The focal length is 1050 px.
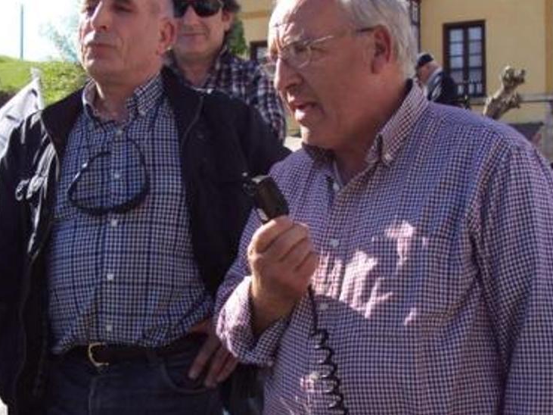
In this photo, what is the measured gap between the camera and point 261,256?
6.77 feet

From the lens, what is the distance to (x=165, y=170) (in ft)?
9.17

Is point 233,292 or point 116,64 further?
point 116,64

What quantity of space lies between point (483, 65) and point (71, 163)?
29351 millimetres

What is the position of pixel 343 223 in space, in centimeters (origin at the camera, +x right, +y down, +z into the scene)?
(14, 3, 216)

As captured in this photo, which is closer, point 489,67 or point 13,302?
point 13,302

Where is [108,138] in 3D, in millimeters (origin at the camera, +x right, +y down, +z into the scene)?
(-463, -189, 2875)

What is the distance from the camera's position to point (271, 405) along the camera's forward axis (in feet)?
7.37

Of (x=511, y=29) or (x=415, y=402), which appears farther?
(x=511, y=29)

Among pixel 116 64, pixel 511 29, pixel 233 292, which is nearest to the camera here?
pixel 233 292

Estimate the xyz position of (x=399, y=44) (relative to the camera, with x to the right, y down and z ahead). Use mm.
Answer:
(257, -340, 2186)

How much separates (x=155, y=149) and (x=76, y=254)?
0.35 meters

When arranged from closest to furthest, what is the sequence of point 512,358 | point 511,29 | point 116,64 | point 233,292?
point 512,358
point 233,292
point 116,64
point 511,29

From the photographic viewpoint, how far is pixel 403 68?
2228 millimetres

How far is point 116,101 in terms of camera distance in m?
2.93

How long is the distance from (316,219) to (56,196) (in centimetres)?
92

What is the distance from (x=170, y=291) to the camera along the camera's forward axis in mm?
2740

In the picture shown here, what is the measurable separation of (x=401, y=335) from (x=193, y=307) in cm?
93

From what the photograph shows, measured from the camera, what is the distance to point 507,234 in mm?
1955

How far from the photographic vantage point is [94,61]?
2842 millimetres

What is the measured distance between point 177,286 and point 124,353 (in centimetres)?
22

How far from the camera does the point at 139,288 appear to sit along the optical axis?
271cm

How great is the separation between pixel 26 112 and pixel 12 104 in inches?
2.2
